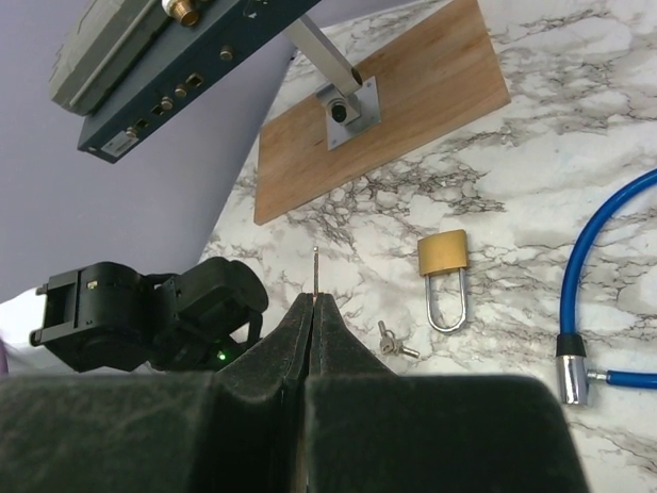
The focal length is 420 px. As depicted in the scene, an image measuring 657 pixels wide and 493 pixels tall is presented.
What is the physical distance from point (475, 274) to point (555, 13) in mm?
344

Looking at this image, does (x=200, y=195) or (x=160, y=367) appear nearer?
(x=160, y=367)

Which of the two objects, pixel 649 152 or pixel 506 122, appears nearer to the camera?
pixel 649 152

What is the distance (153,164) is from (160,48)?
40.7 cm

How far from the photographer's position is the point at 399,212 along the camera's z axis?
0.55 metres

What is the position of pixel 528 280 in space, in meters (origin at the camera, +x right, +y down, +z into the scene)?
(0.201, 0.034, 0.415)

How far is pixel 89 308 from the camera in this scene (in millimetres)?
332

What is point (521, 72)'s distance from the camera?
507 millimetres

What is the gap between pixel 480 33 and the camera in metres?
0.56

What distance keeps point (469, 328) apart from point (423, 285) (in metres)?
0.08

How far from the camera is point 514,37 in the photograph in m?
0.53

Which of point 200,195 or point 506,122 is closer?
point 506,122

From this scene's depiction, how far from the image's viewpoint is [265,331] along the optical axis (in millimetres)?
630

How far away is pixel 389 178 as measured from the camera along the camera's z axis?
585mm

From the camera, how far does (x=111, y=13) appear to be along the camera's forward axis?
0.40m

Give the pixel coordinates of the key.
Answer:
(315, 268)

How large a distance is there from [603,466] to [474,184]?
30.4 centimetres

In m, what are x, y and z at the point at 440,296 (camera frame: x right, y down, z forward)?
(0.126, 0.057, 0.471)
